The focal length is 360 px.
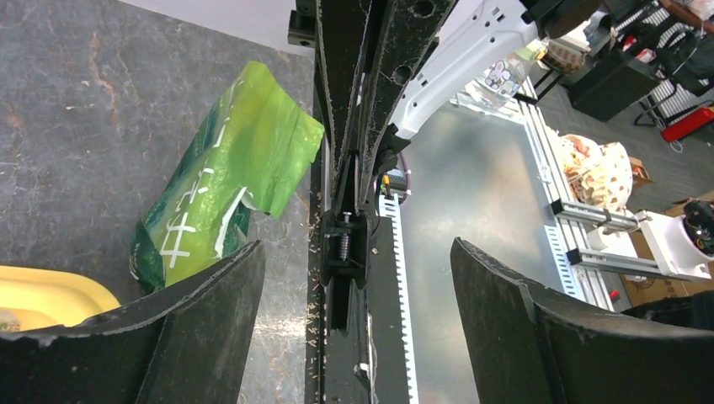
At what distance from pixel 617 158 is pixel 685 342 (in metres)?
2.610

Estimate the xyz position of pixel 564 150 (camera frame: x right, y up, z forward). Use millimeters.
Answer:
(1253, 327, 2246)

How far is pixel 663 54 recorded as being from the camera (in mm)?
3052

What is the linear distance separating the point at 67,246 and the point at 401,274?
41.4 cm

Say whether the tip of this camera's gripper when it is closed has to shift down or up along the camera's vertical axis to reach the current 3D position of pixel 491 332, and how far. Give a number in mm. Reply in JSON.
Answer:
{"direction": "down", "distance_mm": 19}

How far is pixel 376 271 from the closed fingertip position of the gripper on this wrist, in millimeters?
391

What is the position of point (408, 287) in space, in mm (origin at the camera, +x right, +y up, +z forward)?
(69, -126, 543)

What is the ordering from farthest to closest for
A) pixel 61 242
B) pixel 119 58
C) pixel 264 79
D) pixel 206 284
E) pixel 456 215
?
pixel 456 215
pixel 119 58
pixel 61 242
pixel 264 79
pixel 206 284

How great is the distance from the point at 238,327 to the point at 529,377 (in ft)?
0.278

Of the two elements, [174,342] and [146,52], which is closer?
[174,342]

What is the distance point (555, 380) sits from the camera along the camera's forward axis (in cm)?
7.1

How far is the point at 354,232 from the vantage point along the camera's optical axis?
0.178 metres

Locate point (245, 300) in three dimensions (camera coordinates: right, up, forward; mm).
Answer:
(-40, -33, 122)

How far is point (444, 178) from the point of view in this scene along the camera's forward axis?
2.252ft

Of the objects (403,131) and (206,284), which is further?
(403,131)

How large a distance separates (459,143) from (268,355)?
54.5 centimetres

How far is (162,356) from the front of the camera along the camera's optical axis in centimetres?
7.2

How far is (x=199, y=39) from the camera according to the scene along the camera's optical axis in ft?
1.998

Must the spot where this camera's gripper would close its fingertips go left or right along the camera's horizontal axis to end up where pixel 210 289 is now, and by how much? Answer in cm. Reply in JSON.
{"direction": "left", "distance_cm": 3.8}

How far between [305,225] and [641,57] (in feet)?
12.088

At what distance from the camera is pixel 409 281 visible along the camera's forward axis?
0.547 m

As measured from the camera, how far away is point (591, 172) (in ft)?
7.054

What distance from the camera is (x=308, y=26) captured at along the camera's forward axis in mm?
201

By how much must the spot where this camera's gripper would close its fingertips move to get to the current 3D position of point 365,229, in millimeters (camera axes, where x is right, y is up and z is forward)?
(3, 6, 28)

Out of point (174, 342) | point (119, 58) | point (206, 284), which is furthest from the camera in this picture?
point (119, 58)

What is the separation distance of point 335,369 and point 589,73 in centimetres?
327.6

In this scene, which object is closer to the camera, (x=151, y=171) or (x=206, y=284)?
(x=206, y=284)
